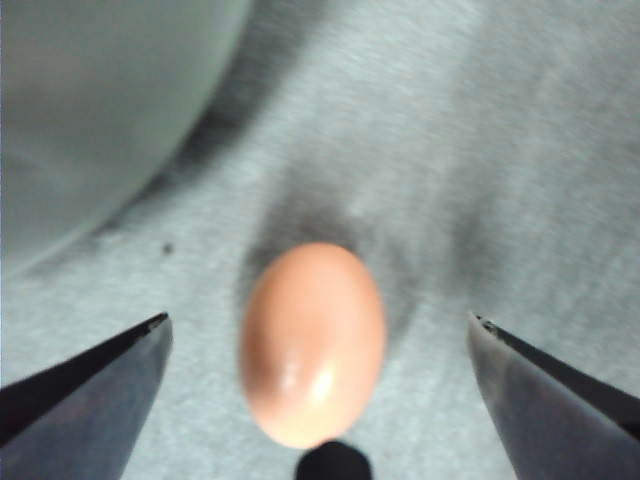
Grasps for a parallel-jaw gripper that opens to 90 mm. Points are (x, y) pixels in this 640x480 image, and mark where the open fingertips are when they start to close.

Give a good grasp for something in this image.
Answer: [[218, 327], [416, 342]]

